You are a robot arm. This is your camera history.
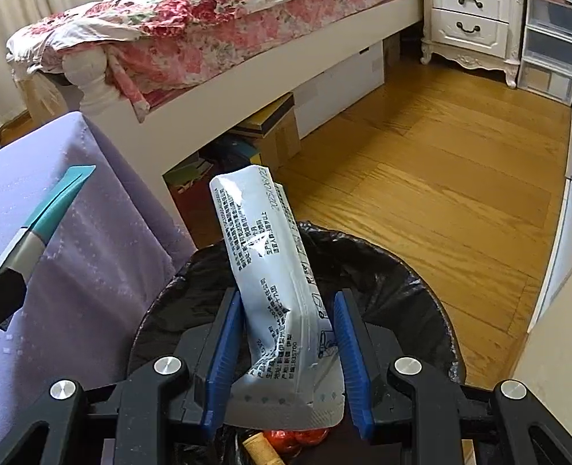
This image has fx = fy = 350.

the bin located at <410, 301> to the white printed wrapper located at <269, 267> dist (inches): 8
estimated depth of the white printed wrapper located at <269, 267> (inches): 4
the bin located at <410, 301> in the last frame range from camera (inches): 11
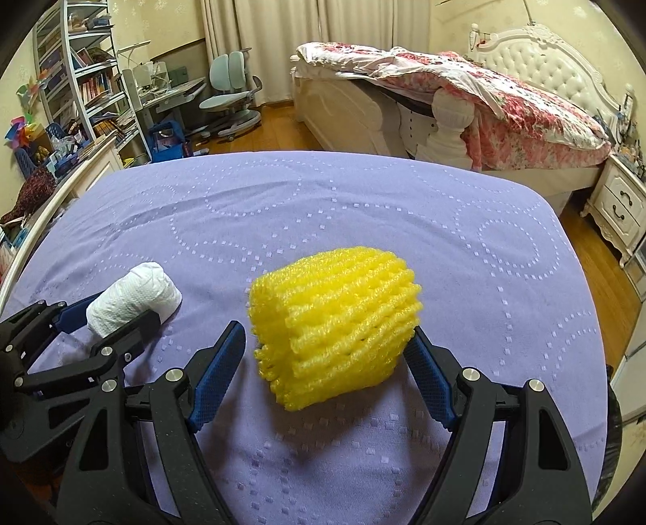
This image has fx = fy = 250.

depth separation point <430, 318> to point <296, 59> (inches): 51
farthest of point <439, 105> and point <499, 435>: point <439, 105>
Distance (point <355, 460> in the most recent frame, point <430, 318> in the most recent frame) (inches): 3
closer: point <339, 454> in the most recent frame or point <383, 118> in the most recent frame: point <339, 454> in the most recent frame
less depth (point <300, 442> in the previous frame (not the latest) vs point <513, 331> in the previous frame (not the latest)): point <300, 442> in the previous frame (not the latest)
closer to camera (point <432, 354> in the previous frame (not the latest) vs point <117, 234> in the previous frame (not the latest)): point <432, 354> in the previous frame (not the latest)
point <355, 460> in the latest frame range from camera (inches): 3
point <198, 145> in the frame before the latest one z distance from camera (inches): 35
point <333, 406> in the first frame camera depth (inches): 4
